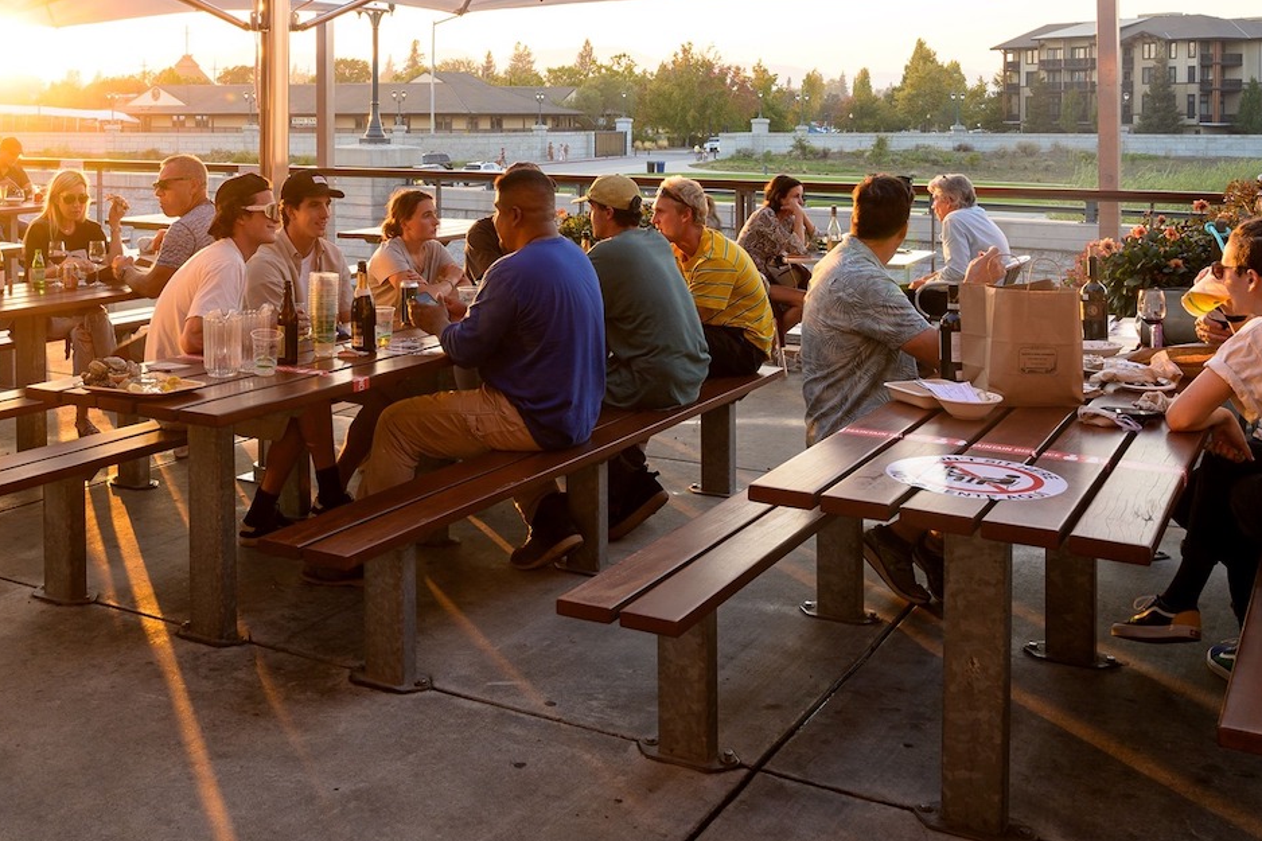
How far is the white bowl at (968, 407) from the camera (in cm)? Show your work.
Opposite edges: (938, 399), (1002, 399)
Physical size ≈ 18.2 cm
Size in the image = 1002 - 938 = 64 px
Focal length ≈ 1390 px
Depth = focal length · physical size / size in the image = 1390 · 18.2 / 64 = 395.3 cm
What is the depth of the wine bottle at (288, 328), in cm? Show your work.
Opposite edges: (290, 280), (286, 365)
Physical size ≈ 29.8 cm
Size in the image = √((290 - 286)² + (365 - 280)²) = 85 px
Depth = focal length · physical size / size in the image = 1390 · 29.8 / 85 = 487.3 cm
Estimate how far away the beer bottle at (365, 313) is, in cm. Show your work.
Opposite edges: (362, 271), (363, 354)
Physical size ≈ 30.8 cm
Size in the image = √((363 - 362)² + (354 - 271)²) = 83 px
Depth = focal length · physical size / size in the image = 1390 · 30.8 / 83 = 515.8 cm
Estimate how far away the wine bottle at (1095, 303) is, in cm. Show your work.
Opposite edges: (1094, 256), (1094, 340)
Physical size ≈ 31.9 cm
Size in the image = 340 - 256 = 84 px
Depth = focal length · physical size / size in the image = 1390 · 31.9 / 84 = 527.9 cm
